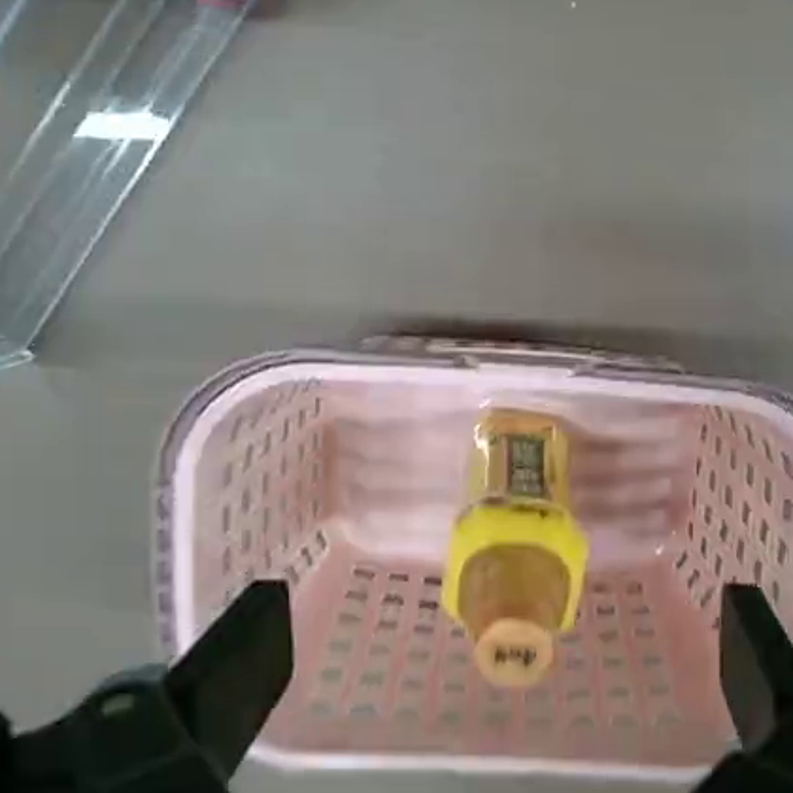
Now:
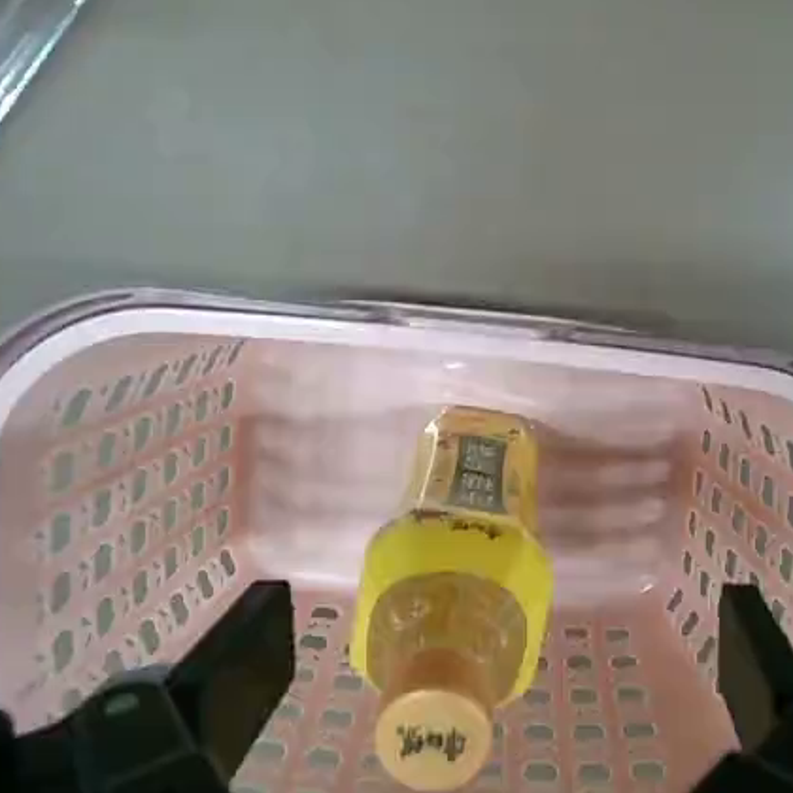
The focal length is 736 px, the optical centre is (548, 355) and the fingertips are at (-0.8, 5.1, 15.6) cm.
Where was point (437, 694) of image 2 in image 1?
[515, 623]
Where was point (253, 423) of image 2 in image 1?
[335, 427]
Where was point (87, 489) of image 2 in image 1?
[239, 487]
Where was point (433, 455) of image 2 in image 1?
[488, 453]
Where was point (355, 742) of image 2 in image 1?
[436, 670]
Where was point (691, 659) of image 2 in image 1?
[694, 605]
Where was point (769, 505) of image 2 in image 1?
[751, 485]
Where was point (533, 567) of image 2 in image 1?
[573, 537]
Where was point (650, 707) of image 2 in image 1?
[660, 642]
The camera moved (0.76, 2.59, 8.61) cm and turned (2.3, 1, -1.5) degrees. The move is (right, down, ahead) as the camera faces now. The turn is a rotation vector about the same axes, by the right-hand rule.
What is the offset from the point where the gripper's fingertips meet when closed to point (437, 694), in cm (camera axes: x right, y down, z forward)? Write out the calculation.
In image 1: (515, 623)
Lens distortion: small
Corrected for the turn = (515, 623) rotated by (-2.3, -1, 1.5) degrees = (494, 656)
Disparity in x = 494 - 437 = 57 px
Pixels from centre = 494 - 548 = -54 px
Depth = (focal length * move right - pixels from centre * move ahead) / disparity = (736 * 0.76 - (-54) * 8.61) / 57 = (559.36 - (-464.94)) / 57 = 1024.3 / 57 = 18.0 cm
Right of the camera = (x - centre x) * depth / focal length = (437 - 548) * 18.0 / 736 = -2.7 cm
Down from the camera = (y - centre y) * depth / focal length = (694 - 355) * 18.0 / 736 = 8.3 cm
Offset = (right, down, depth) - fingertips = (-2.7, 8.3, 18.0) - (-0.8, 5.1, 15.6) = (-1.9, 3.2, 2.4) cm
Is that point where the fingertips would close? no
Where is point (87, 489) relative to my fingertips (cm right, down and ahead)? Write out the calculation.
In image 1: (239, 487)
Lens distortion: small
Corrected for the turn = (239, 487) rotated by (-2.3, -1, 1.5) degrees = (217, 510)
Disparity in x = 217 - 87 = 130 px
Pixels from centre = 217 - 548 = -331 px
Depth = (focal length * move right - pixels from centre * move ahead) / disparity = (736 * 0.76 - (-331) * 8.61) / 130 = (559.36 - (-2849.91)) / 130 = 3409.27 / 130 = 26.2 cm
Right of the camera ~ -16.6 cm
Down from the camera ~ 4.8 cm
Offset = (right, down, depth) - fingertips = (-16.6, 4.8, 26.2) - (-0.8, 5.1, 15.6) = (-15.8, -0.3, 10.6) cm
Is that point where the fingertips would close? no
